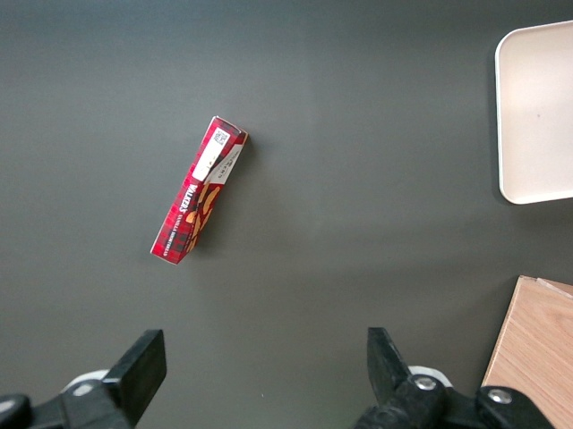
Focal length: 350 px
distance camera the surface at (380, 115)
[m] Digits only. 0.550
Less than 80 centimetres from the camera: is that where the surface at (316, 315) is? Yep
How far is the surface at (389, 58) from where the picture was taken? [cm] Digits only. 53.6
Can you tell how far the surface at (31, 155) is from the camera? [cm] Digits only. 56.0
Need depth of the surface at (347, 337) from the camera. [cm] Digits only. 61.3
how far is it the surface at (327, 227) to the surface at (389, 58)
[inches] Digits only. 11.1
